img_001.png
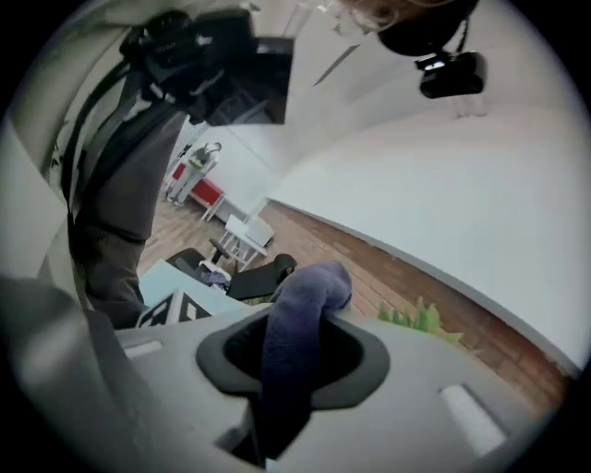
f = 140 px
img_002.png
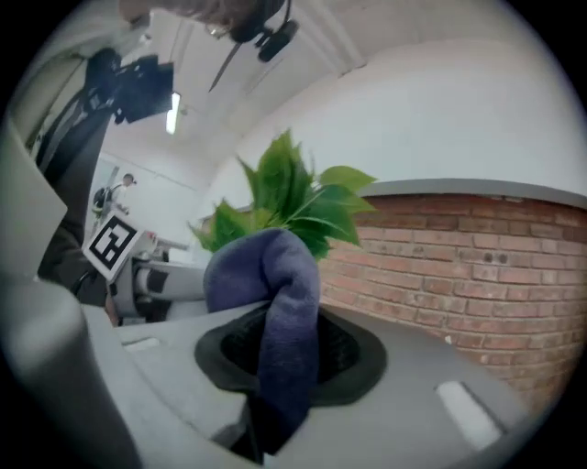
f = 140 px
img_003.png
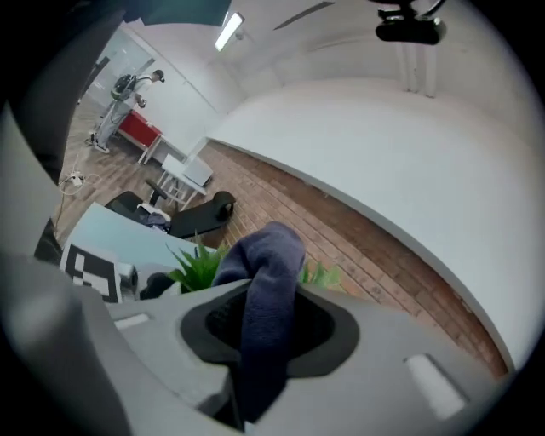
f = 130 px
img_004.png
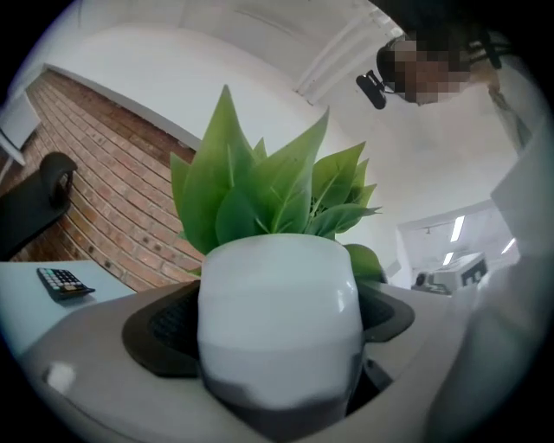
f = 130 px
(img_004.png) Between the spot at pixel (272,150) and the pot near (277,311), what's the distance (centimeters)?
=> 75.4 centimeters
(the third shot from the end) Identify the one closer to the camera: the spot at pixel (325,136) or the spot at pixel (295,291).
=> the spot at pixel (295,291)
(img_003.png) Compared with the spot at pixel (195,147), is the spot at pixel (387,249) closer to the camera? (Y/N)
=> Y
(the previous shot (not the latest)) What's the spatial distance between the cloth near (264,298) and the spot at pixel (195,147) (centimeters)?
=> 344.2 centimeters
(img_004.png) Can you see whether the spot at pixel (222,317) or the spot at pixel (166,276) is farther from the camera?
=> the spot at pixel (166,276)
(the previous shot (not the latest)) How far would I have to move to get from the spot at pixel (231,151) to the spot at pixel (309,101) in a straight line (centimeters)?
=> 118.0 centimeters
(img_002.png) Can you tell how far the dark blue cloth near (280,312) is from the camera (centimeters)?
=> 8.4 centimeters
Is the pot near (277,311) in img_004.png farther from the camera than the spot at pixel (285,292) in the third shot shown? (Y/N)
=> N
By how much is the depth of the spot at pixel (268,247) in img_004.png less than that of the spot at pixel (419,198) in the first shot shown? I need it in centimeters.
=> 47.2 centimeters
